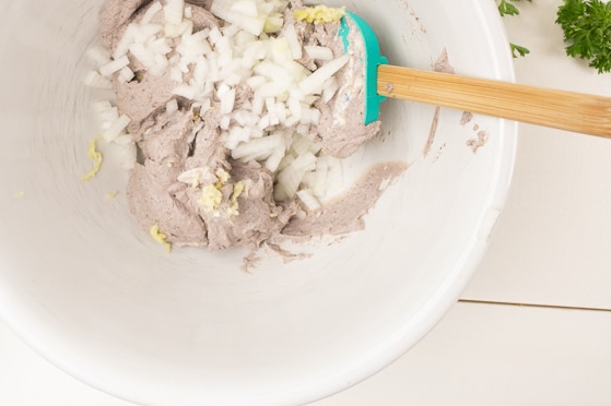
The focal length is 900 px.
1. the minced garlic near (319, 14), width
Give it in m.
Something like 0.009 m.
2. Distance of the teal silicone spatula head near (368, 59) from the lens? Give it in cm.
Around 43.8 cm.
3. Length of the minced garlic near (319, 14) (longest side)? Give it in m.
Roughly 0.026 m.
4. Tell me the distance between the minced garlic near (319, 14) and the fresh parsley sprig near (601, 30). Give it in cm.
approx 16.0 cm
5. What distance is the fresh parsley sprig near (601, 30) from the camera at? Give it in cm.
Its depth is about 49.2 cm.
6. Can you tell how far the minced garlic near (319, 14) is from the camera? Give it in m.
About 0.461 m.
